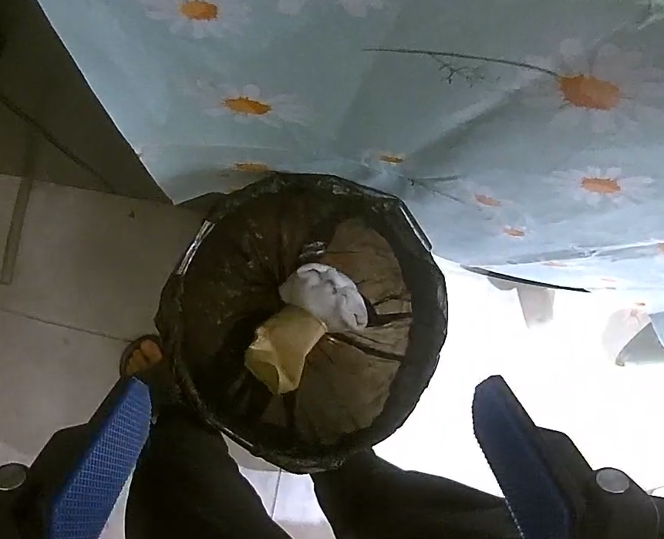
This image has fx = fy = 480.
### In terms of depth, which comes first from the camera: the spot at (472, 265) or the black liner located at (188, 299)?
black liner located at (188, 299)

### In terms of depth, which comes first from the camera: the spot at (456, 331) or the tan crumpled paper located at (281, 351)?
tan crumpled paper located at (281, 351)

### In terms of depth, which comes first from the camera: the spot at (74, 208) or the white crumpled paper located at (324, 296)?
white crumpled paper located at (324, 296)

